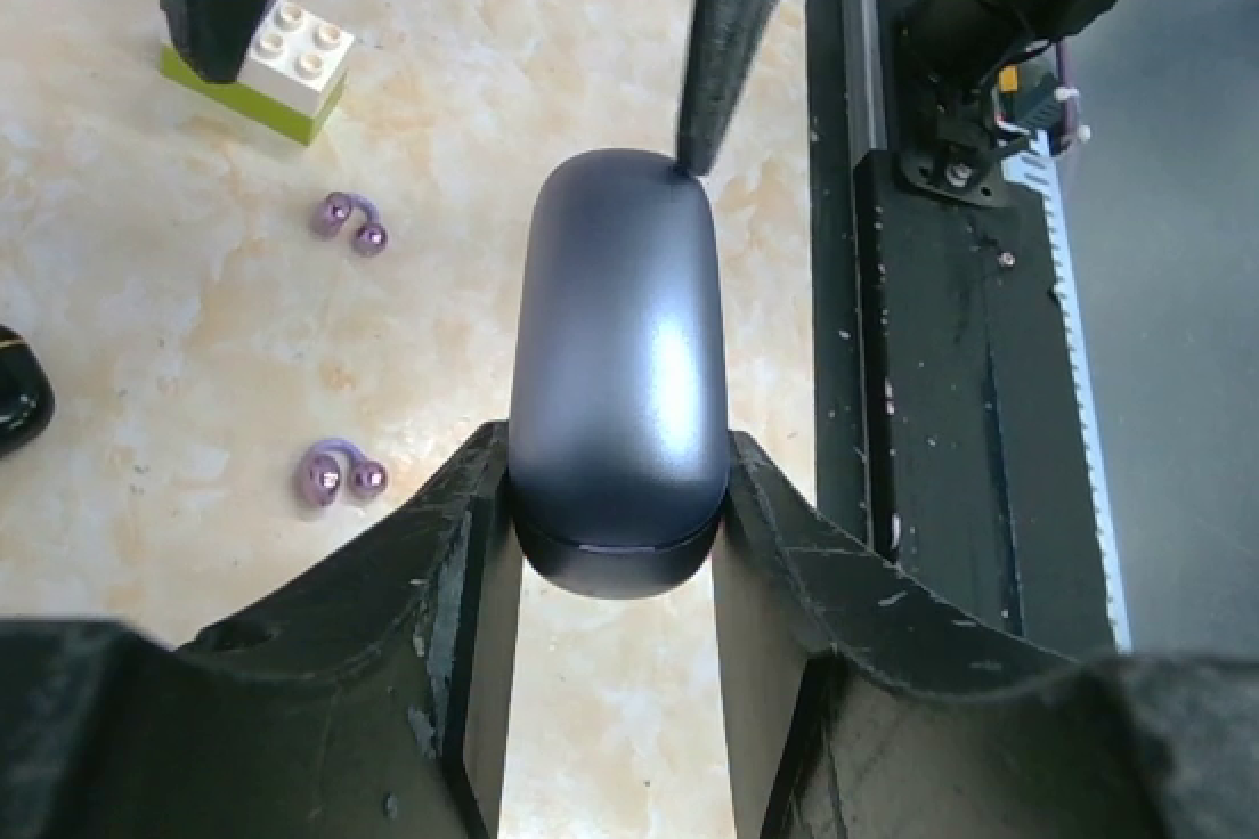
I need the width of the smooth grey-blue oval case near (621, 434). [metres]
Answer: 0.026 m
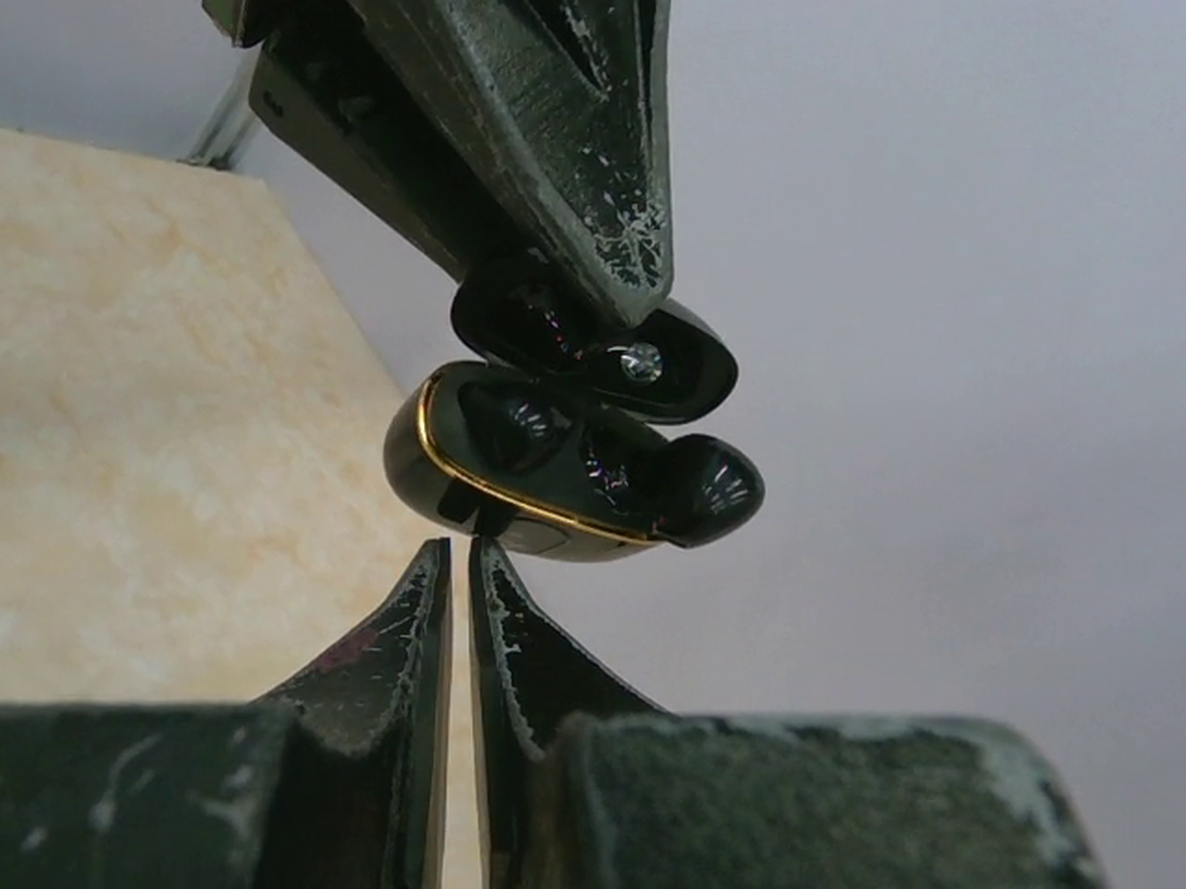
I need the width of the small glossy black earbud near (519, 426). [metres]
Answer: 0.016 m
